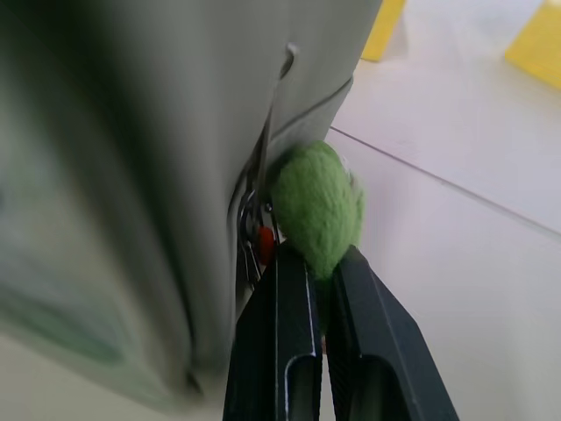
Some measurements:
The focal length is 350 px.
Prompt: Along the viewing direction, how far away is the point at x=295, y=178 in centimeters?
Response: 7.9 cm from the camera.

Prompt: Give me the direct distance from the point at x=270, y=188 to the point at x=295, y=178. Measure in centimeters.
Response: About 0.8 cm apart.

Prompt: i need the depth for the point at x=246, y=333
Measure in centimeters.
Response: Its depth is about 6.2 cm.

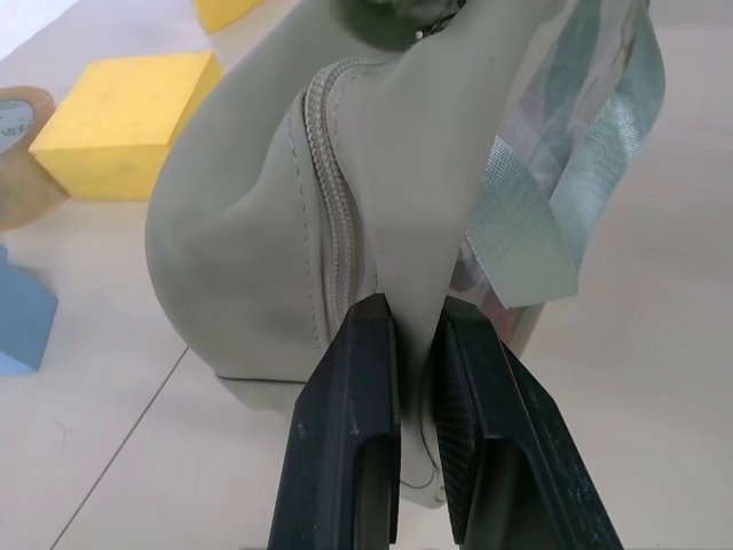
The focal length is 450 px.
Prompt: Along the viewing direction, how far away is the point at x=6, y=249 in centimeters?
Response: 30.9 cm from the camera.

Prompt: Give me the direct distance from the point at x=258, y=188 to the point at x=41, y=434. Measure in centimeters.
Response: About 22.3 cm apart.

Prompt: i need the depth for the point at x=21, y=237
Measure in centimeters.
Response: Its depth is about 32.3 cm.

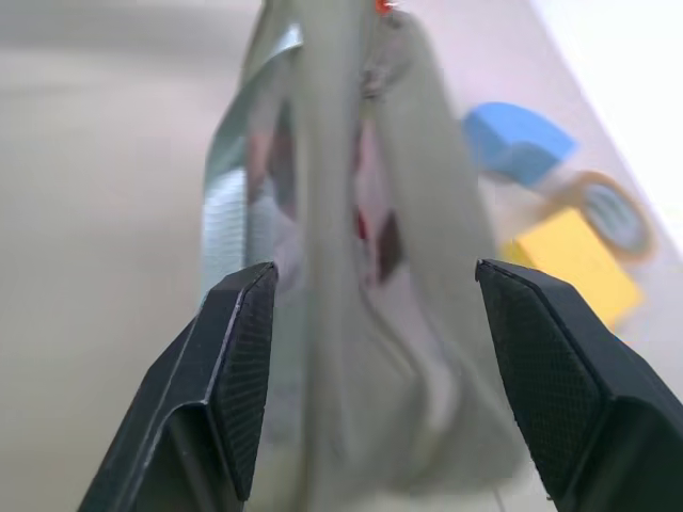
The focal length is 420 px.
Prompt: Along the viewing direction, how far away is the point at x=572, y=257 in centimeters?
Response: 36.4 cm from the camera.

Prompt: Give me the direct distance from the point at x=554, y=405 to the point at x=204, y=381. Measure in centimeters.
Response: About 5.5 cm apart.

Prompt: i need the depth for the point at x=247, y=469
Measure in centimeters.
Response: Its depth is about 7.1 cm.

